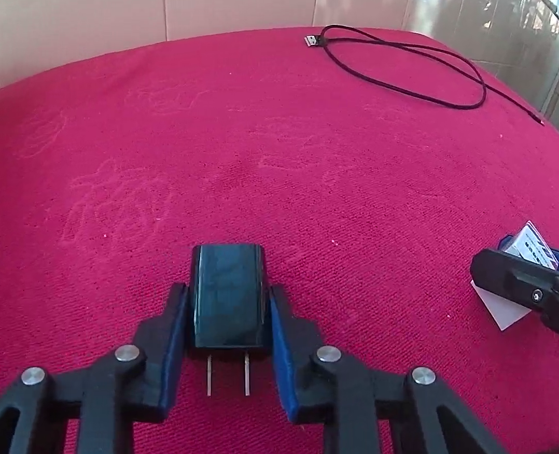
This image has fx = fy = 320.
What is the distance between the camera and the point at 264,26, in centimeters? About 33.3 cm from the camera.
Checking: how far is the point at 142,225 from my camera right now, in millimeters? Approximately 145 mm.
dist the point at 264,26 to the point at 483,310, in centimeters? Straight line: 36.5 cm.
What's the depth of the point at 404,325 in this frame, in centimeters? I'd say 13.4 cm.
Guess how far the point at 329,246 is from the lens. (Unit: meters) The depth is 0.155 m.
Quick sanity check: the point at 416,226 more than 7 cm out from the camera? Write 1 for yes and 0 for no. 1
